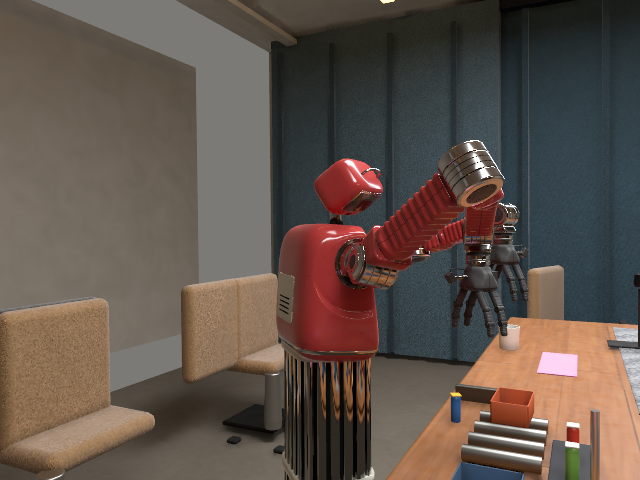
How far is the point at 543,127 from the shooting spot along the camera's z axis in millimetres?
4625

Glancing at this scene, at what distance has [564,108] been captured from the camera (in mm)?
4548

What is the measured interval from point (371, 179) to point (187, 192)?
5402 mm

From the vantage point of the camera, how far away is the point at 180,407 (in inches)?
148.14

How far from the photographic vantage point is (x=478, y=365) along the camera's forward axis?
1.995m

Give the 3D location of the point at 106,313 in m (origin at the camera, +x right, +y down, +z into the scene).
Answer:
(-0.967, 0.333, 2.398)

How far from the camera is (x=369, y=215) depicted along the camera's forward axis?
203.43 inches

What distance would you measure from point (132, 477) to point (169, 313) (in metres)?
3.643

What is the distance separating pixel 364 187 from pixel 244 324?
2.142m

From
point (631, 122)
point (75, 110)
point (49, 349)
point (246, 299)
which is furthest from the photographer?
point (75, 110)

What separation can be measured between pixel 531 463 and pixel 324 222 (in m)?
4.344

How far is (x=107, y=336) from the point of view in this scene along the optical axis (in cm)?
240.4

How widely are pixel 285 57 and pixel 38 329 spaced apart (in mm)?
4190

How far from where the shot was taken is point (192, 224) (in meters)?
6.605

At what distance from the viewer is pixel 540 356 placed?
6.971 feet

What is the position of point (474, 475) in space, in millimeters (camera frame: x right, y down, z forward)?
(303, 462, 1039)

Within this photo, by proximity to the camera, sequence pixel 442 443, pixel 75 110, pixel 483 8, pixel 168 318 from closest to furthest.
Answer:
pixel 442 443 → pixel 483 8 → pixel 75 110 → pixel 168 318

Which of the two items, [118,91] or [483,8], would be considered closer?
[483,8]

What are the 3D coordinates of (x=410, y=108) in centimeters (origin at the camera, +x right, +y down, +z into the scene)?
(84.8, -123.3, 496.2)

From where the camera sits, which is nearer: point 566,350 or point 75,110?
point 566,350

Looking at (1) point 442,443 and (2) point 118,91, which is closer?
(1) point 442,443

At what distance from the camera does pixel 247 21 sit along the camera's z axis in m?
4.861

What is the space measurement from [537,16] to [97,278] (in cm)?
479.6
